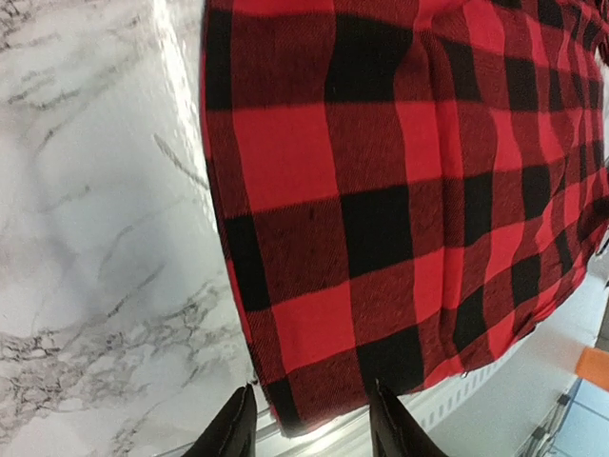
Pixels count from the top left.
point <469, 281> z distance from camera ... 18.3 centimetres.
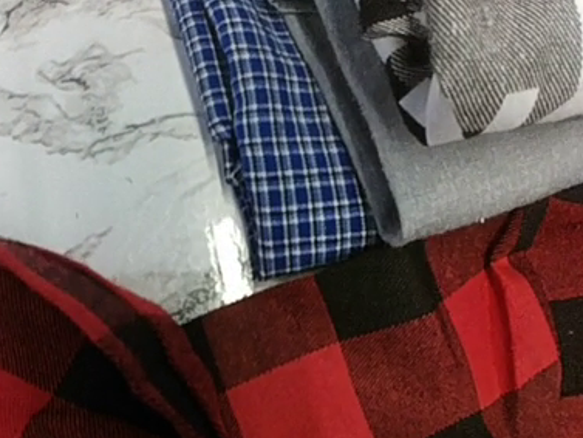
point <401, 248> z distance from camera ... 14.6 centimetres.
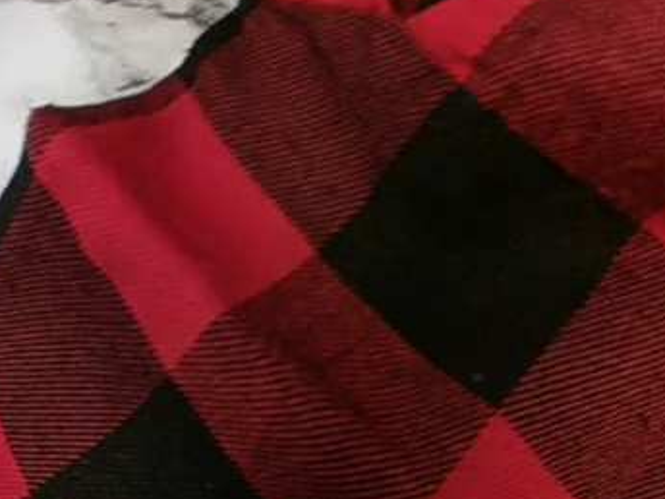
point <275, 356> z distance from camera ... 10.3 centimetres.
